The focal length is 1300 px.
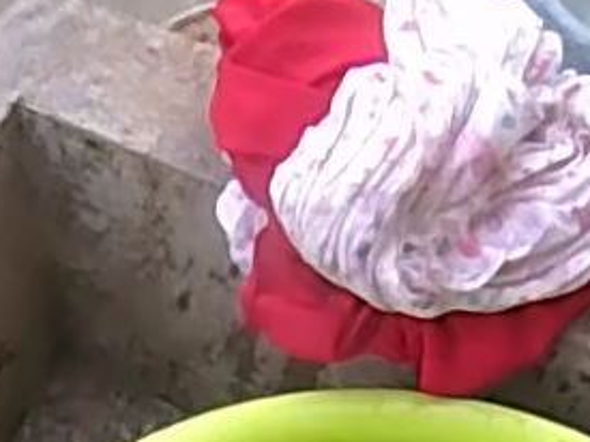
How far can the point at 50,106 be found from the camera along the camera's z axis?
2.290 ft

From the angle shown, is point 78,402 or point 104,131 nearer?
point 104,131

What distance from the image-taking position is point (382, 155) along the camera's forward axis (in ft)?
1.760

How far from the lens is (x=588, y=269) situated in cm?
59.1

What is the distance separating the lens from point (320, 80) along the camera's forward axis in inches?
22.71

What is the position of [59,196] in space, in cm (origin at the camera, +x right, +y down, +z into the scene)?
(-13.6, -1.4, 74.3)

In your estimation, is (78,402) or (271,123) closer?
(271,123)

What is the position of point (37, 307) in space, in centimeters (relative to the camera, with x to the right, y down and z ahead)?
(-15.7, 5.3, 78.6)

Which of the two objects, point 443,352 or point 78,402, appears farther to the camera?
point 78,402

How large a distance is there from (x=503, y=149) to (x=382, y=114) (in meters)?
0.053

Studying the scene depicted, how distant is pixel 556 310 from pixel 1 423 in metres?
0.364

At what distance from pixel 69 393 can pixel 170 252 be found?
159mm

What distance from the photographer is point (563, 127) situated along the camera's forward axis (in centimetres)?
60.4

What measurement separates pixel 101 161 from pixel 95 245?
0.257 feet

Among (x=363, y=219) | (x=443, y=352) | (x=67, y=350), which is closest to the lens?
(x=363, y=219)

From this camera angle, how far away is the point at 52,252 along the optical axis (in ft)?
2.516

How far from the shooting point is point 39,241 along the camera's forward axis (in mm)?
757

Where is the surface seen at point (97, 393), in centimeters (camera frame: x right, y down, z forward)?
(-12.7, 11.1, 83.5)

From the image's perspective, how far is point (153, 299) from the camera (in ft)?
2.519

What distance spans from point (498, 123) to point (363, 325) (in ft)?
0.386

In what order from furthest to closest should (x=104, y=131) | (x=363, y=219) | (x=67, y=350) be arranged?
(x=67, y=350), (x=104, y=131), (x=363, y=219)

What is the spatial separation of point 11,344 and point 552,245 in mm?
350

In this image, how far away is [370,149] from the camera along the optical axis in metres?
0.540
